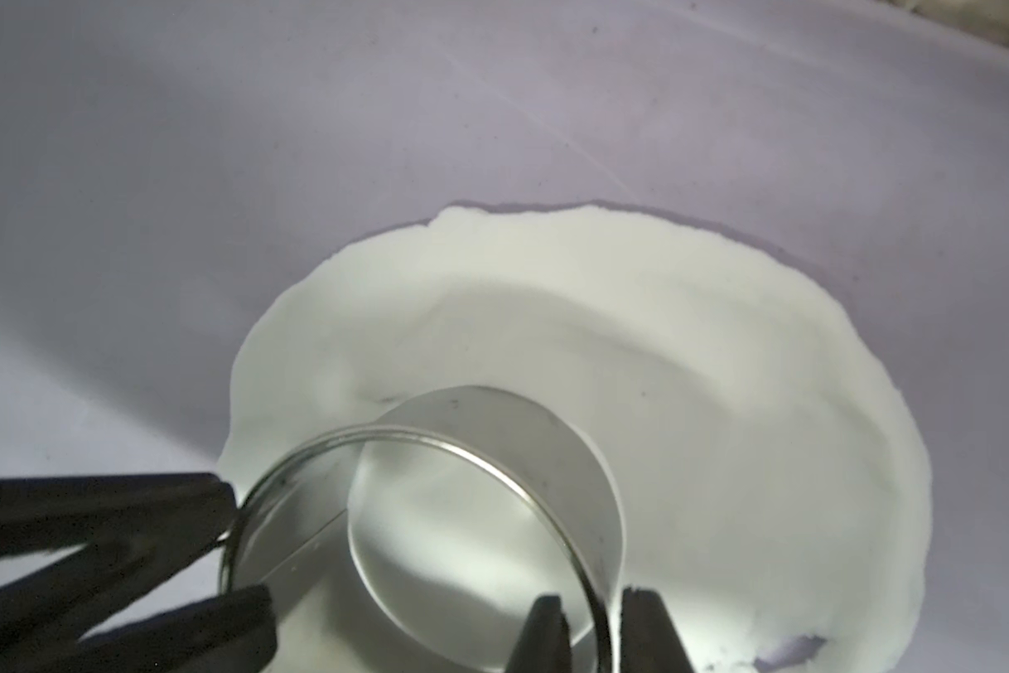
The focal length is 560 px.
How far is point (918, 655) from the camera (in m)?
0.115
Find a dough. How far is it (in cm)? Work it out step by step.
Position in the image: (679, 344)
Endpoints: (294, 286), (926, 551)
Apparent span = √((926 - 294)² + (551 - 286)²) = 685 px
Physical span ≈ 15.1 cm
Depth = focal length × physical span / apparent span = 560 × 15.1 / 685 = 12.3 cm
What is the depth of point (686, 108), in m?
0.115
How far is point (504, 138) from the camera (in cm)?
12.4
